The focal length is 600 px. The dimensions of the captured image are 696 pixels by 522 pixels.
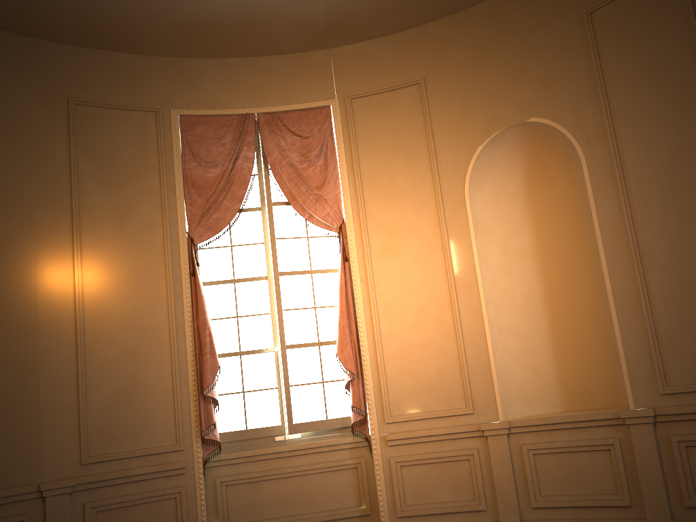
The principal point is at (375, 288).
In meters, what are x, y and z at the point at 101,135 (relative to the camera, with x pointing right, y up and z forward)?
(-2.20, 1.23, 4.83)

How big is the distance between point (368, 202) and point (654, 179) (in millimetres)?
2186

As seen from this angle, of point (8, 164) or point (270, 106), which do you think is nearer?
point (8, 164)

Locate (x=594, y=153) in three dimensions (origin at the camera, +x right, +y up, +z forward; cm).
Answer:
(158, 97, 436)

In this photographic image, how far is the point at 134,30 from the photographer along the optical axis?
15.7 feet

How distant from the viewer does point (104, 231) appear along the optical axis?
4.68 metres

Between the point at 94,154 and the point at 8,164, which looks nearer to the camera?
the point at 8,164

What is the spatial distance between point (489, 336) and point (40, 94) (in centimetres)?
394

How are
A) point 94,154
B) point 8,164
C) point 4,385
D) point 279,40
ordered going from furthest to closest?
point 279,40, point 94,154, point 8,164, point 4,385

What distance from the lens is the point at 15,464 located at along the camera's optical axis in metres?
4.05

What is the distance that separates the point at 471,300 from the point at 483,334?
0.93ft

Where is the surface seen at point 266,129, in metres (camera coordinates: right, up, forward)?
(-0.94, 1.38, 5.22)

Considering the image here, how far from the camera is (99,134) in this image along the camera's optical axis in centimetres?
482

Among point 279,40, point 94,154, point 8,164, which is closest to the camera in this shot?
point 8,164

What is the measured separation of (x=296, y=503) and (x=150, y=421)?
1.32m

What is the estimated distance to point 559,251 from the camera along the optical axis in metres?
4.91

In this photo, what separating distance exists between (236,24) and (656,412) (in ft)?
14.0

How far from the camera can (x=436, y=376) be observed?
474 centimetres

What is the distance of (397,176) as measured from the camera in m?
5.06

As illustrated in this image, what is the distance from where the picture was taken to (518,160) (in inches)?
198

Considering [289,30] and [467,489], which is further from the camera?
[289,30]

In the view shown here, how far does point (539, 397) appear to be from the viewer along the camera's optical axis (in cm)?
480

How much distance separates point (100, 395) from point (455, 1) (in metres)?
4.15
